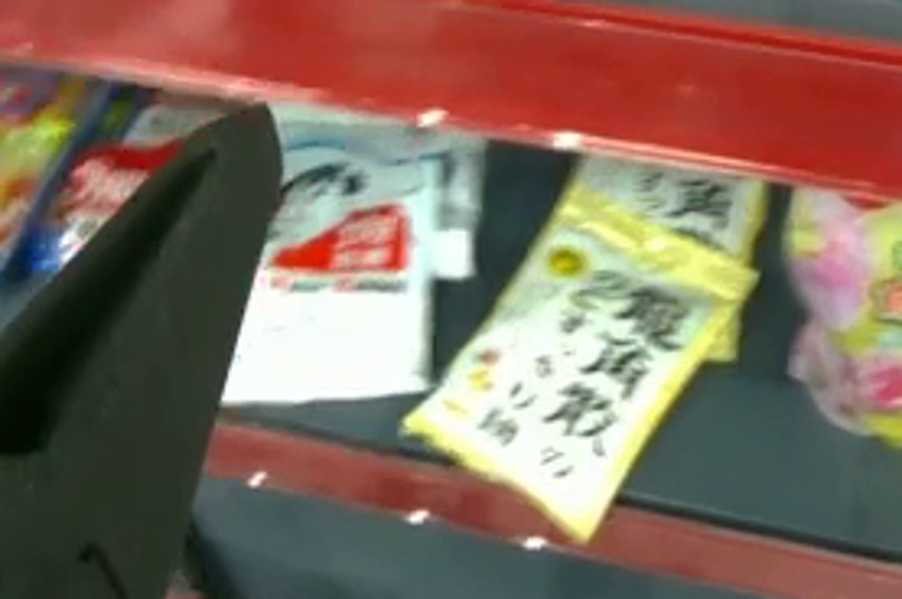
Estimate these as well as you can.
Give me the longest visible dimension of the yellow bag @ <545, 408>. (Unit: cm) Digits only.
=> 18.8
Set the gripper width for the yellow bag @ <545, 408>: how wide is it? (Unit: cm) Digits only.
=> 12.7
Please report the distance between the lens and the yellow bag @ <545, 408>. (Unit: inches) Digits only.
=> 25.2
